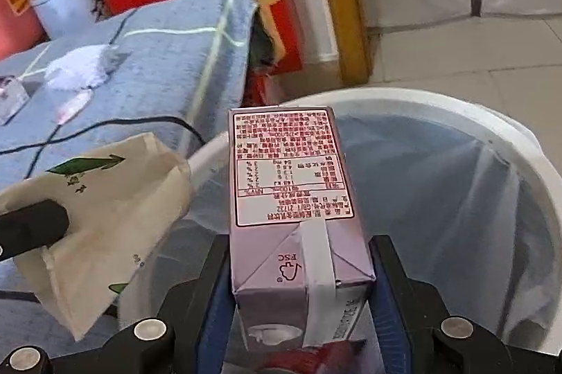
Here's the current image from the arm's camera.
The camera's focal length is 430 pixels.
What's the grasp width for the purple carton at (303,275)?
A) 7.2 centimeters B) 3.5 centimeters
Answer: B
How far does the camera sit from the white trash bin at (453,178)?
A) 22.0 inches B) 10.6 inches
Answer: B
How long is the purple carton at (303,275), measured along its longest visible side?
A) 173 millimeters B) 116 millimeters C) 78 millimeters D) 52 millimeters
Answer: C
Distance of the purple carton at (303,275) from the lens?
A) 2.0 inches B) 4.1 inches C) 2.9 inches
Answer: B
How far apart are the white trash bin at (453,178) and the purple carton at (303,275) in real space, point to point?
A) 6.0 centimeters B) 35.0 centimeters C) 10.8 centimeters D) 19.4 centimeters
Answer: D
